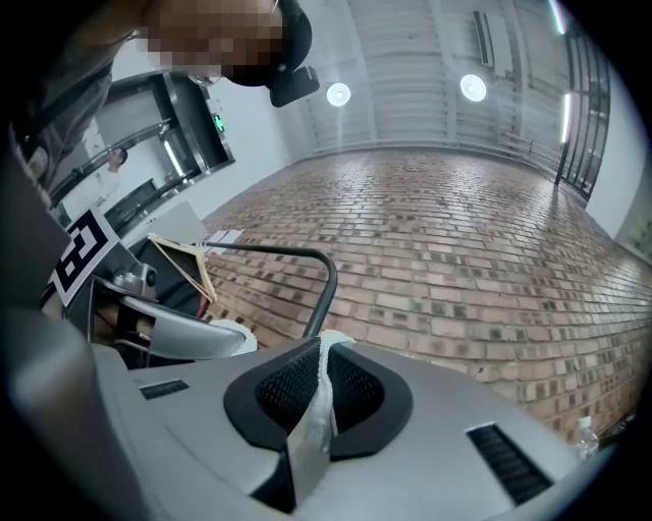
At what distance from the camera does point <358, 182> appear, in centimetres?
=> roughly 136.8 cm
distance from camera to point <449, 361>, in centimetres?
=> roughly 30.6 cm
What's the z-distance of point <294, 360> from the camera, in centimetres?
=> roughly 7.9 cm
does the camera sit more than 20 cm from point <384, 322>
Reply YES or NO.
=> YES
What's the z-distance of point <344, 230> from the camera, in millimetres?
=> roughly 830 mm
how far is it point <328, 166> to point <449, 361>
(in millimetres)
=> roughly 2621 mm
